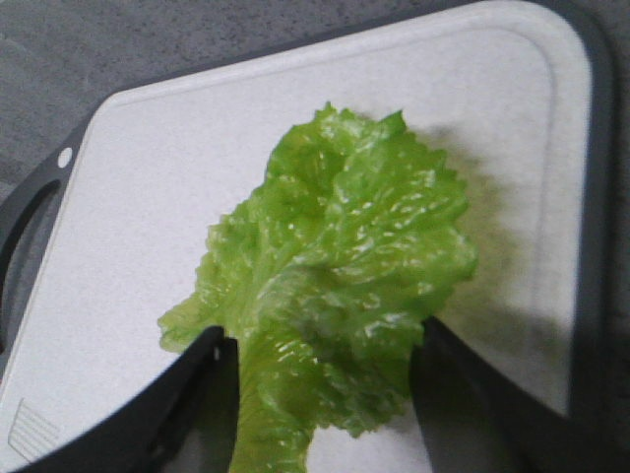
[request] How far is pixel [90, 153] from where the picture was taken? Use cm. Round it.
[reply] About 31 cm
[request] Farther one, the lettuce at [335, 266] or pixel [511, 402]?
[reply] The lettuce at [335, 266]
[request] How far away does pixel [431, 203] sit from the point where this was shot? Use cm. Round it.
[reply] About 13 cm
